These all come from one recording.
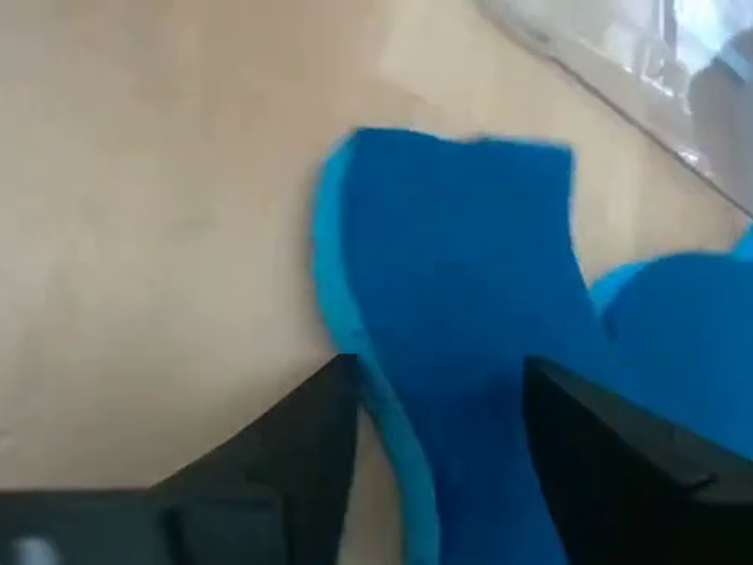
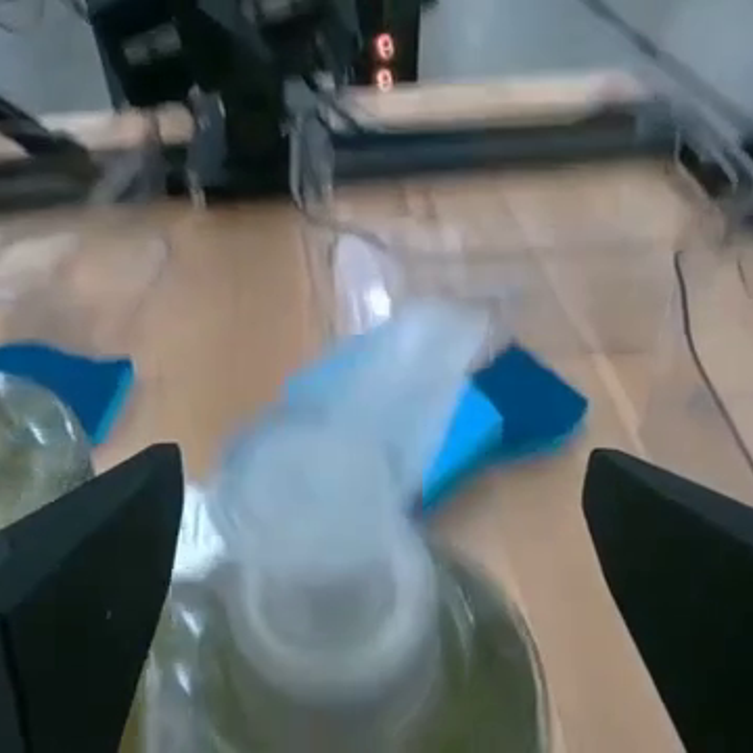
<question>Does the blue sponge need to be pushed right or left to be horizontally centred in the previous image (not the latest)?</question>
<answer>left</answer>
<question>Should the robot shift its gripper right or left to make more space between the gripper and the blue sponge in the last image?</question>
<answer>right</answer>
